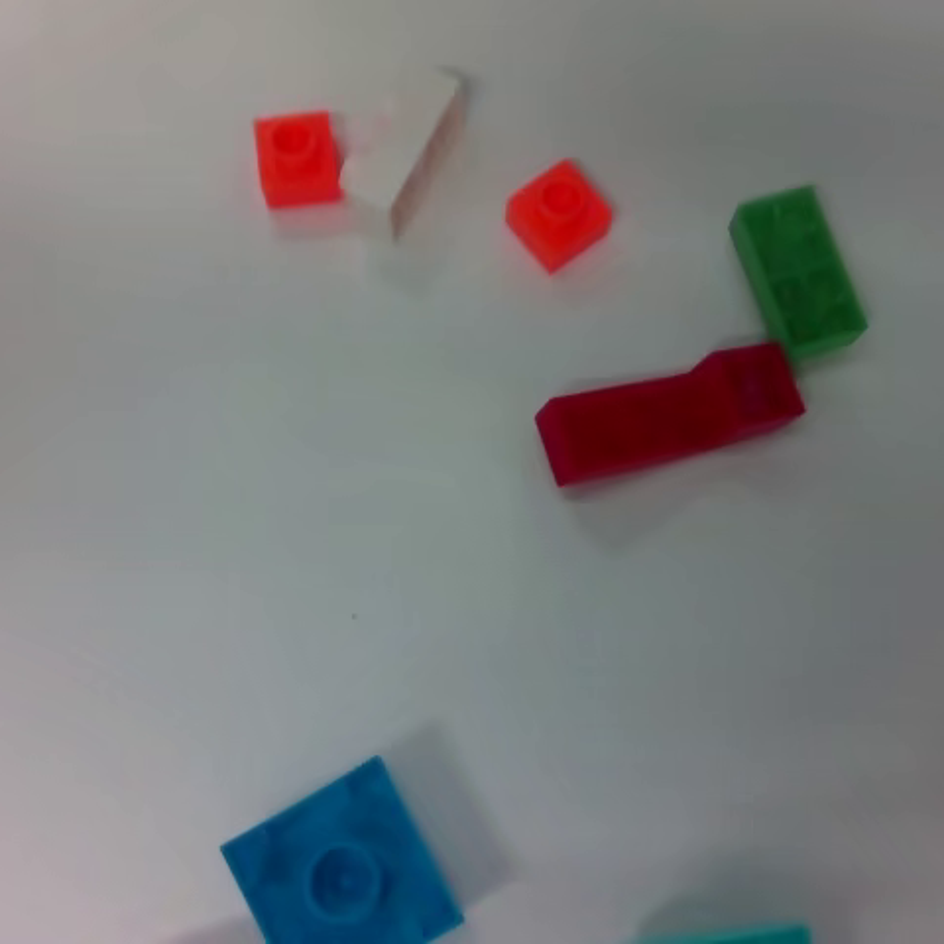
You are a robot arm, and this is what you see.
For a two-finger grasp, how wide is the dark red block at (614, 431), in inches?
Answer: 0.6 inches
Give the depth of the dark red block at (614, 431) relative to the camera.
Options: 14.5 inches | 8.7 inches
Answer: 8.7 inches
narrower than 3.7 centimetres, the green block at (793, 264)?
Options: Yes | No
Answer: Yes
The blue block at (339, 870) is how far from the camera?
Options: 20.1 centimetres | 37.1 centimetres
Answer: 20.1 centimetres
